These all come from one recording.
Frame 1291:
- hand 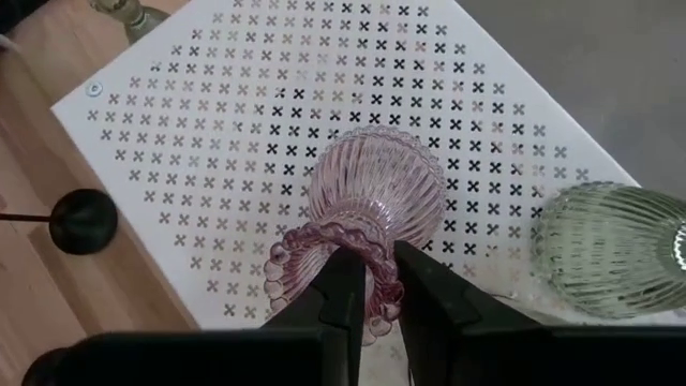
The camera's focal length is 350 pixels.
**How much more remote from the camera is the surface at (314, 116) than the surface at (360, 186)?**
My estimate is 7.1 cm.

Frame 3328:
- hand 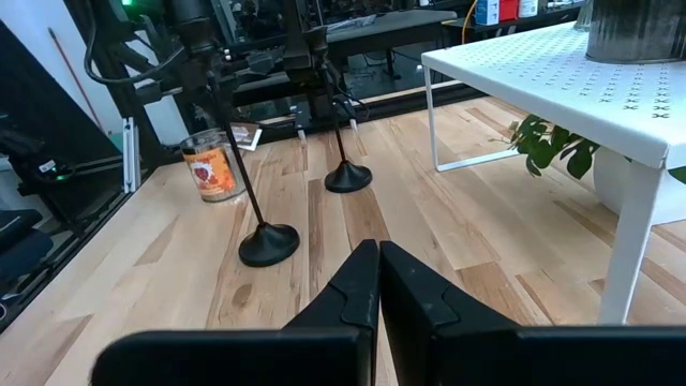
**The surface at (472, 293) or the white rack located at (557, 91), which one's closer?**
That's the white rack located at (557, 91).

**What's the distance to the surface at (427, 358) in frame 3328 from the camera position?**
That's 6.1 cm.

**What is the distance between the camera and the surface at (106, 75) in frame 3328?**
The surface at (106, 75) in frame 3328 sits about 61.7 cm away.

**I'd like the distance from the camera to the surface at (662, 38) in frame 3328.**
22.6 cm, roughly.

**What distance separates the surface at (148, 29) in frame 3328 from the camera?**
That's 40.8 cm.

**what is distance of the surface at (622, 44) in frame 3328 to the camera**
24.1 cm.

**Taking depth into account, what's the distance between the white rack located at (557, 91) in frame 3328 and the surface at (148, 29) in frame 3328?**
It's about 43.5 cm.

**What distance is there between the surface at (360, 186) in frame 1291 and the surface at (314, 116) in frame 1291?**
About 8.6 cm, straight-line.

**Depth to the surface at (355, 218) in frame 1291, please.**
The depth is 11.1 cm.

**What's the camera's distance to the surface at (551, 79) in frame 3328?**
23.9 cm, roughly.

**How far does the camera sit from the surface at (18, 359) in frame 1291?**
Maybe 34.6 cm.

